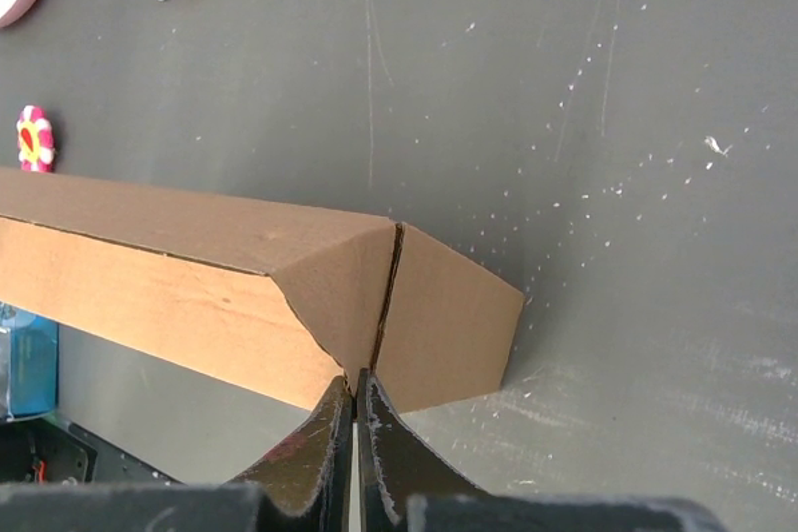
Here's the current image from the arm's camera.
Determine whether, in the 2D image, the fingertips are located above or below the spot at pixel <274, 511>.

The fingertips appear above the spot at pixel <274, 511> in the 2D image.

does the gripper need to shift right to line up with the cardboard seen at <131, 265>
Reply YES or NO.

NO.

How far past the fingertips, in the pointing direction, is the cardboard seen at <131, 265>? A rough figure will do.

The cardboard seen at <131, 265>: 0.06m.

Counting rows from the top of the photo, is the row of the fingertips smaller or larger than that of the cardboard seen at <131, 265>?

The row number is larger for the fingertips.

